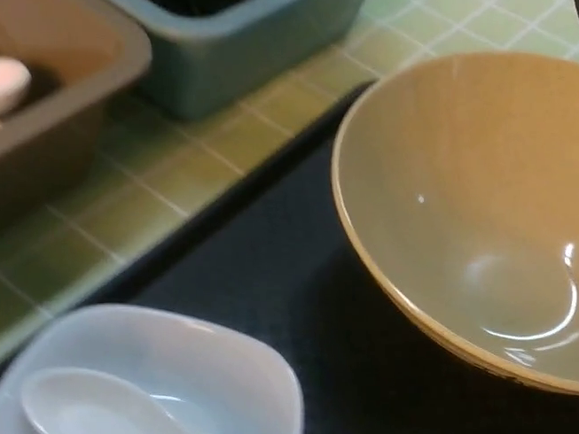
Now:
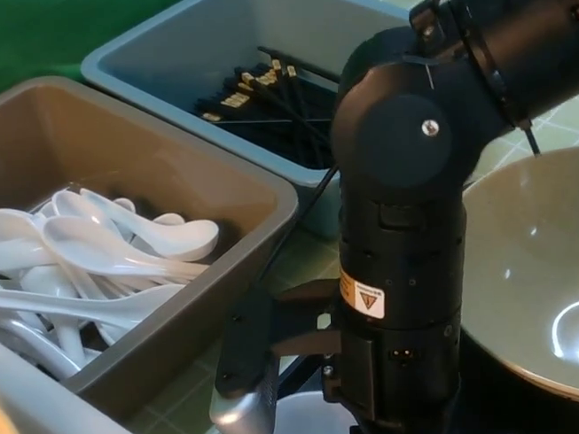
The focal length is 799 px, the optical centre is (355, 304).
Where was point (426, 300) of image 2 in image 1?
moved
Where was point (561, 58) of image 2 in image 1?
moved
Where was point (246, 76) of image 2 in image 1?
out of view
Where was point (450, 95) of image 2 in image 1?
moved
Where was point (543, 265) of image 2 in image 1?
[456, 195]
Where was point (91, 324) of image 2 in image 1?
out of view
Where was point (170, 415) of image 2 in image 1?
out of view
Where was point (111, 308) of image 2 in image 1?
out of view
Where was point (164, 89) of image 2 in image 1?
out of view
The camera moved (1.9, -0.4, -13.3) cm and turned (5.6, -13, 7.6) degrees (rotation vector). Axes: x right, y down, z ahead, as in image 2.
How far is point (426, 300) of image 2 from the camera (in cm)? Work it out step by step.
Match in image 1: it moved, so can't triangulate
Depth by eye: about 35.5 cm
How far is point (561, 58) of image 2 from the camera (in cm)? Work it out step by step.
Match in image 1: it moved, so can't triangulate
Depth by eye: about 29.8 cm
